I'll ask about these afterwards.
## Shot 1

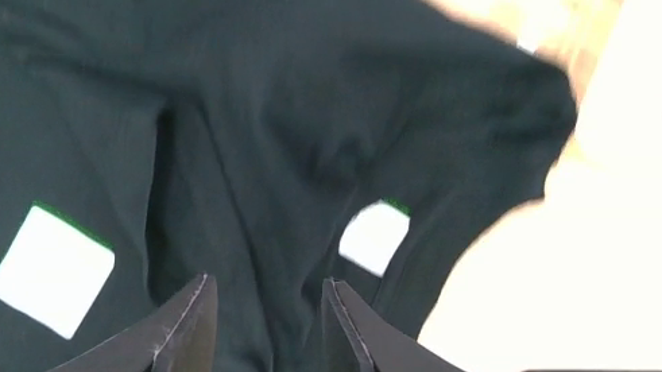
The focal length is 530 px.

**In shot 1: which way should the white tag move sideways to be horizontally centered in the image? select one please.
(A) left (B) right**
(B) right

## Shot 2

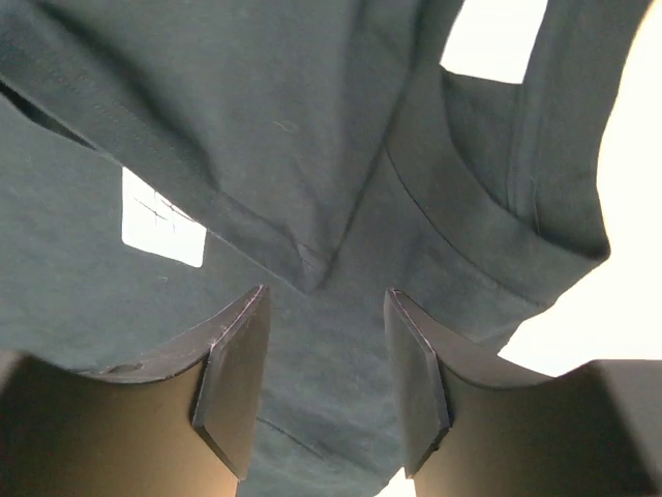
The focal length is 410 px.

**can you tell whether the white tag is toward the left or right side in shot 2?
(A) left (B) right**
(A) left

